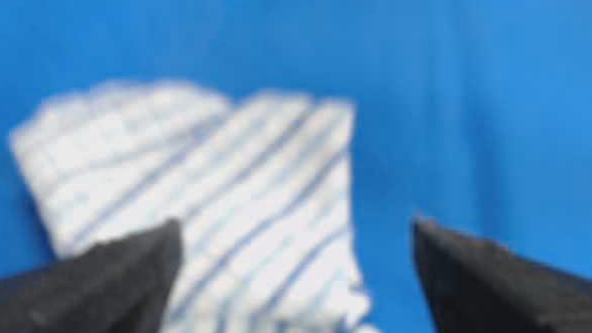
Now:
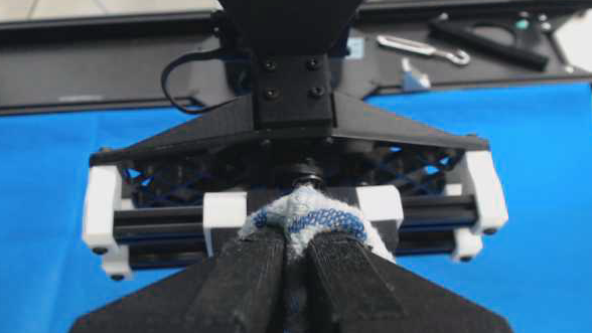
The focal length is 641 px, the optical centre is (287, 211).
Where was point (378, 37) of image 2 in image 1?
out of view
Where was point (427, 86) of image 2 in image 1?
out of view
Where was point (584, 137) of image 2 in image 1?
out of view
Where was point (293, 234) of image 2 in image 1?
moved
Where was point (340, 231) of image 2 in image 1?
moved
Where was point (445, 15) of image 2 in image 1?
out of view
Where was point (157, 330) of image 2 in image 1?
on the gripper
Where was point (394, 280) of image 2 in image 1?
on the gripper
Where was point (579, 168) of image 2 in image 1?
out of view
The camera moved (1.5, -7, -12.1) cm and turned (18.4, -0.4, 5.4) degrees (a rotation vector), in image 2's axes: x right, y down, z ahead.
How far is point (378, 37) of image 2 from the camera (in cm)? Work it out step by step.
In image 1: out of view, so can't triangulate
Depth ≈ 77.1 cm
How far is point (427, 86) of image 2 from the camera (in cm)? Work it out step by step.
In image 1: out of view, so can't triangulate
Depth ≈ 68.2 cm
